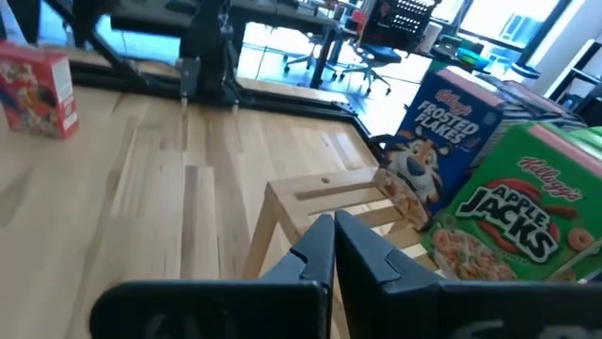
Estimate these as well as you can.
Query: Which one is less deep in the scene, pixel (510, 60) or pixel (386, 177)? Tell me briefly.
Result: Should be pixel (386, 177).
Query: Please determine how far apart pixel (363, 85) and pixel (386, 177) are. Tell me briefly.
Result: Roughly 369.4 cm in a straight line.
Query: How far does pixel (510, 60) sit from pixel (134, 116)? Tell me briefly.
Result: Close to 560.0 cm.
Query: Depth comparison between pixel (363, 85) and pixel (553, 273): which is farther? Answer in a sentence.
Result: I think pixel (363, 85).
